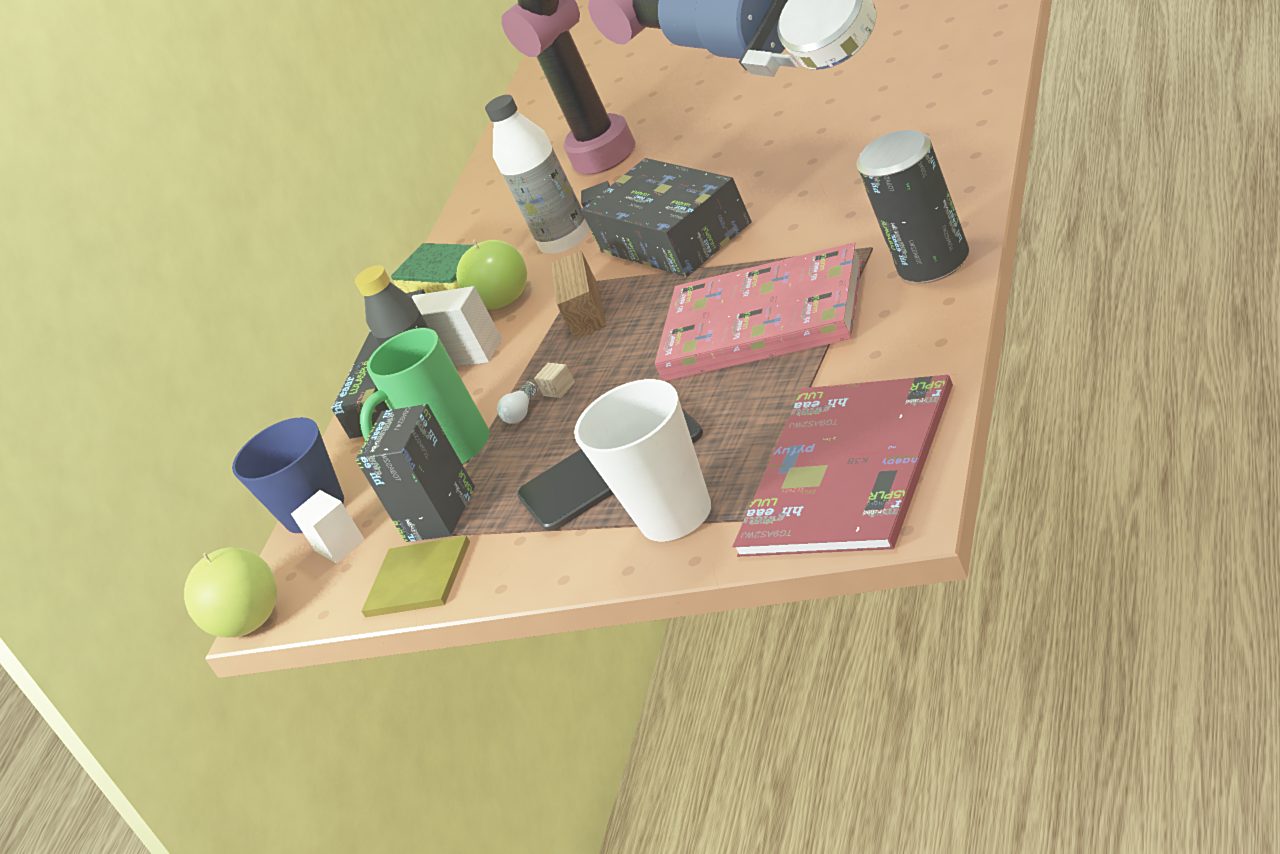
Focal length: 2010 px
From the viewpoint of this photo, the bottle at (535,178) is 202 centimetres away.
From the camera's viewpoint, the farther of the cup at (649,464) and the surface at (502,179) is the surface at (502,179).
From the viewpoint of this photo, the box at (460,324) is 192 centimetres away.
